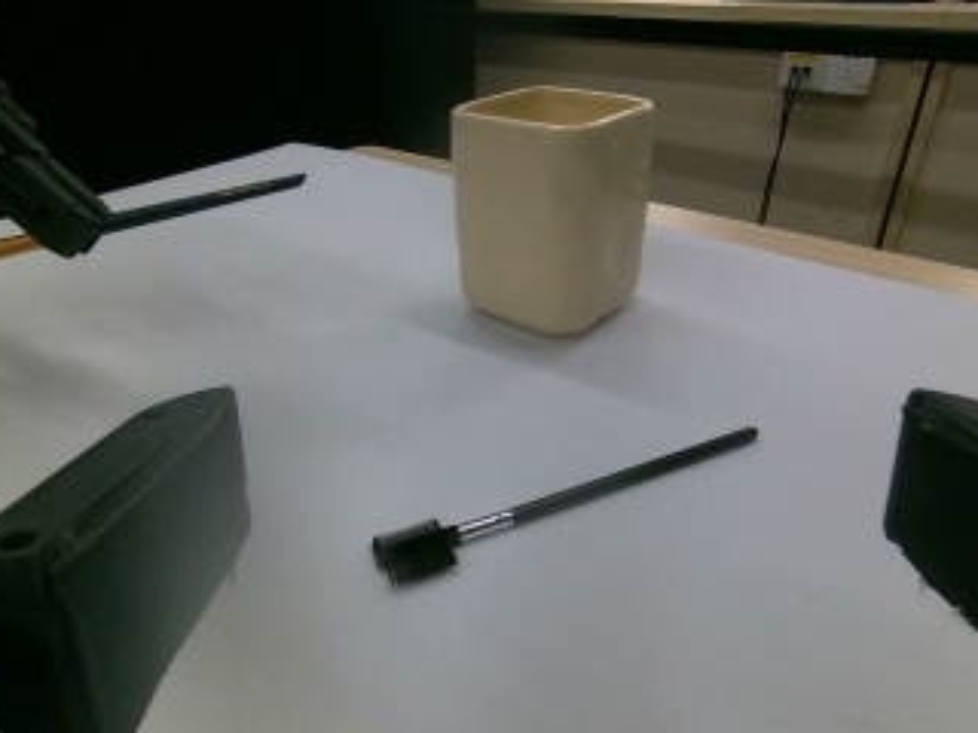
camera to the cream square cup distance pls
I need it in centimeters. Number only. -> 28.9
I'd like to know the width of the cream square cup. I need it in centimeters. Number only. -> 9.8
